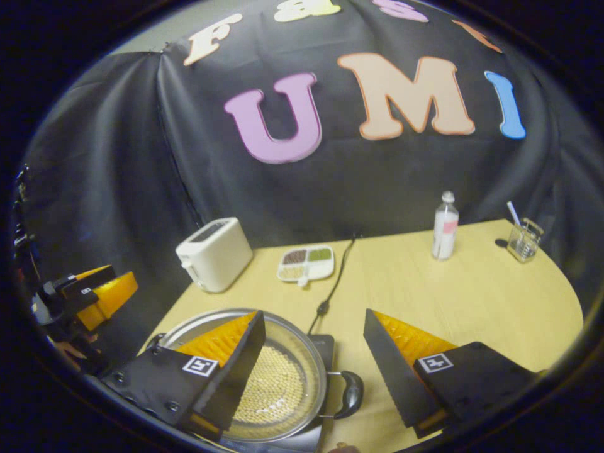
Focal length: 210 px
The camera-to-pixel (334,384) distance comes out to 22 centimeters.
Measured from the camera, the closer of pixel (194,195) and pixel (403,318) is pixel (403,318).
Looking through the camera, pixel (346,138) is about 51 centimeters away.
